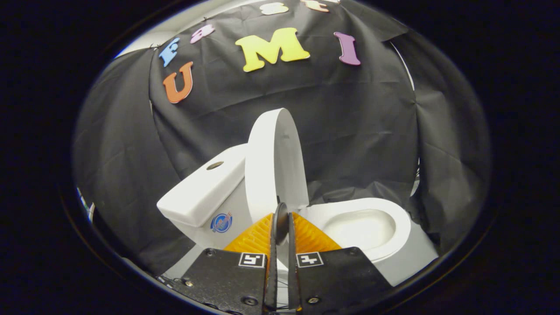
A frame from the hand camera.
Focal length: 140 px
Estimate the true distance between the spot at pixel <320, 136> and the black cloth wall @ <358, 123>.
(A) 0.625 meters
(B) 0.147 meters
(C) 1.289 meters
(D) 0.303 meters
D
Say the depth of the bowl @ <363, 227>.
(A) 0.411 meters
(B) 0.818 meters
(C) 0.104 meters
(D) 0.207 meters
A
How far is the small blue sticker @ <221, 222> from me, looking through this camera?
(A) 1.918 meters
(B) 0.199 meters
(C) 0.901 meters
(D) 0.423 meters
B
Is it the case that the tank @ <203, 192> lies farther from the camera than the black cloth wall @ <358, 123>?
(A) No
(B) Yes
A
How much distance separates the camera from the spot at pixel <327, 131>?
(A) 0.909 meters
(B) 0.296 meters
(C) 0.519 meters
A
What's the depth to the spot at pixel <375, 141>?
(A) 0.900 meters
(B) 1.634 meters
(C) 0.496 meters
A
The spot at pixel <320, 136> — depth?
(A) 3.510 meters
(B) 0.932 meters
(C) 1.808 meters
B
